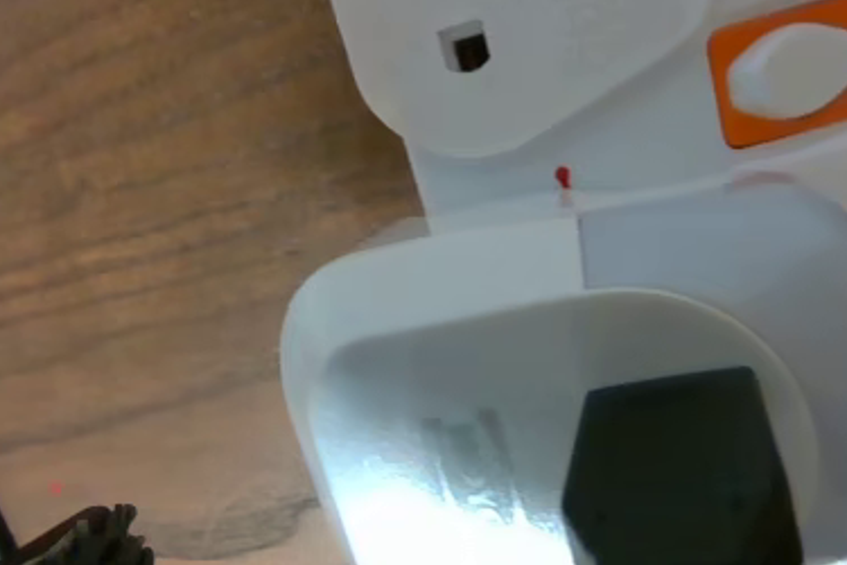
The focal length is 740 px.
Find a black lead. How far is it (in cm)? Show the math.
Location: (669, 496)
Opposite edges: (576, 558), (793, 514)
Size in pixels = sqrt((793 - 576)^2 + (558 - 514)^2) = 221 px
Actual size ≈ 1.5 cm
Depth = focal length * actual size / size in pixels = 740 * 1.5 / 221 = 5.0 cm
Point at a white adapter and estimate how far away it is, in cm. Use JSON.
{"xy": [500, 416], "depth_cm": 7.6}
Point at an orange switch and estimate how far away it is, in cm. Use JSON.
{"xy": [793, 66], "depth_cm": 9.2}
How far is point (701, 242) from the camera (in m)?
0.073
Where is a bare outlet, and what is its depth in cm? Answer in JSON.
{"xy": [500, 10], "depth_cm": 9.3}
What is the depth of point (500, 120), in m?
0.097
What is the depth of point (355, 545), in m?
0.090
